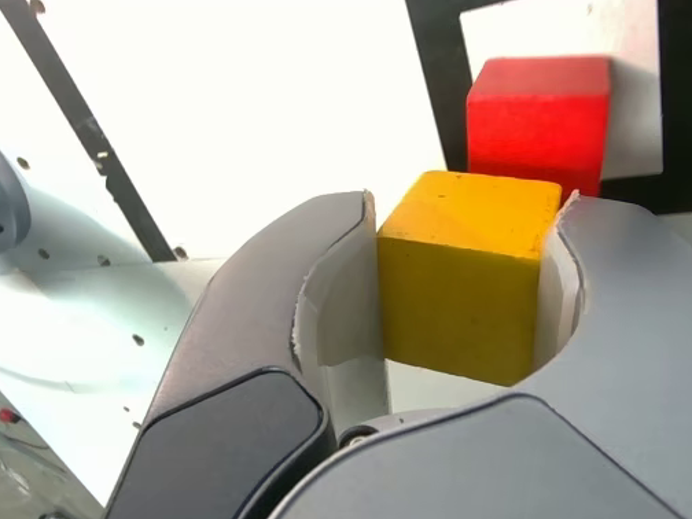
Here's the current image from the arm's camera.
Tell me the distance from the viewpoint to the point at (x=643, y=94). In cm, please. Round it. Along the camera's viewing axis, the point at (x=643, y=94) is 18 cm out.
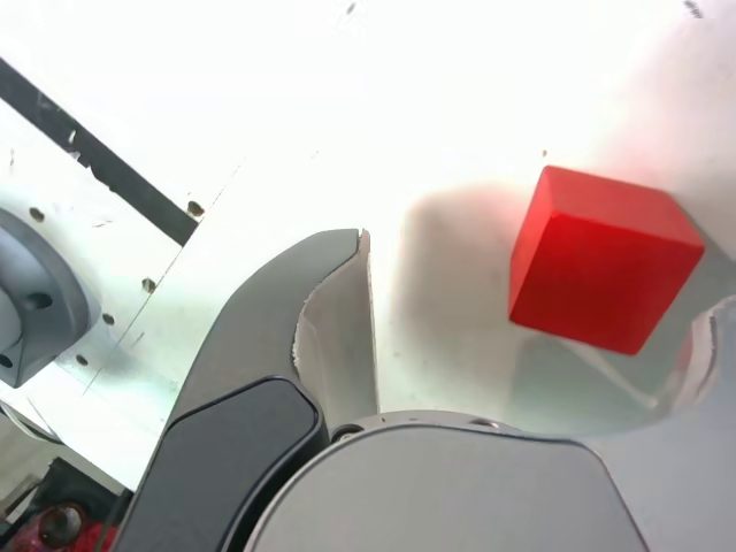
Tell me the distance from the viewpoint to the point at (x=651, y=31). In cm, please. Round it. Along the camera's viewing axis, the point at (x=651, y=31) is 13 cm out.
